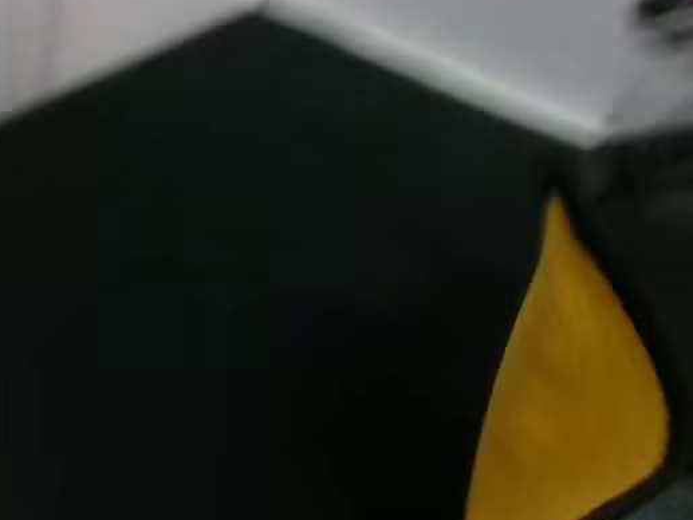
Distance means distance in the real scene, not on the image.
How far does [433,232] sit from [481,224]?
0.064 metres

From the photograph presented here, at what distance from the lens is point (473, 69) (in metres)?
0.978

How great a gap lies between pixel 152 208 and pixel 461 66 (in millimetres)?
498

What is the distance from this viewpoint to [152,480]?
1.381 ft

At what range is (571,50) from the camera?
3.043ft

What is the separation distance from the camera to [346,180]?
0.752 meters

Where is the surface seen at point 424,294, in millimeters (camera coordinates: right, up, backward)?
(61, -27, -635)

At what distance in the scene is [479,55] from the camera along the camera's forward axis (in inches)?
38.01

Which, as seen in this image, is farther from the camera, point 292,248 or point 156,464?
point 292,248

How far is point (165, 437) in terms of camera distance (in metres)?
0.446

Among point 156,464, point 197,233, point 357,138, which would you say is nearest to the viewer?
point 156,464

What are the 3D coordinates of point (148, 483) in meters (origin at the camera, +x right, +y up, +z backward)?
(-0.101, -0.114, -0.419)

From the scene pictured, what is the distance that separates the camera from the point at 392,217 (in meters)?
0.719

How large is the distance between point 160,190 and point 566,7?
0.514 metres

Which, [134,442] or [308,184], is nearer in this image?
[134,442]

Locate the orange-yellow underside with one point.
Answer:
(570,408)

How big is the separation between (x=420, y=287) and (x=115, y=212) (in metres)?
0.237

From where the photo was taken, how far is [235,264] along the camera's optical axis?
0.593m
